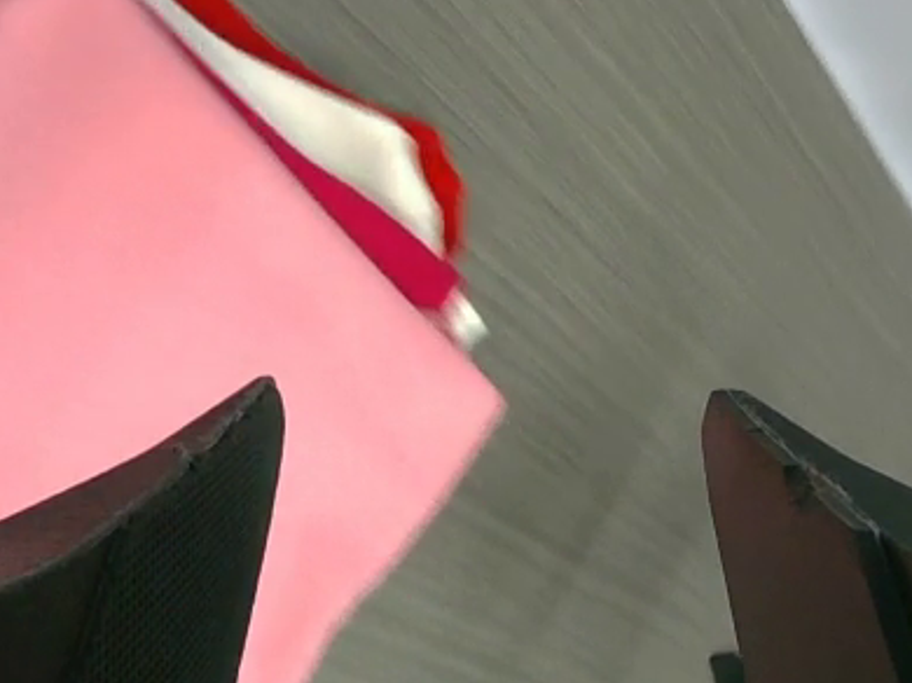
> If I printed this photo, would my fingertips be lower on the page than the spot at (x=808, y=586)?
no
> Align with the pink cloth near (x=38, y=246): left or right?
left
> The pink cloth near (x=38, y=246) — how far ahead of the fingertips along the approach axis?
about 2.8 in
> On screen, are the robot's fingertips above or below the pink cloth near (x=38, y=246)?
below
